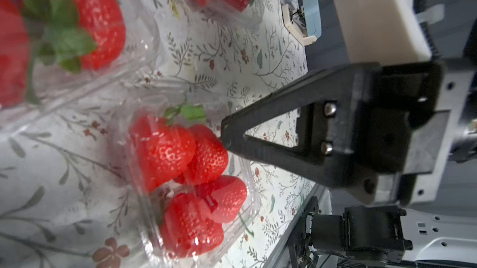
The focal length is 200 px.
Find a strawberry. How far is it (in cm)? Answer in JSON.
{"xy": [223, 194], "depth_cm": 14.0}
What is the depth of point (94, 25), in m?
0.084
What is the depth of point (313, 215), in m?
0.398
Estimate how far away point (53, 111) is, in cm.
9.8
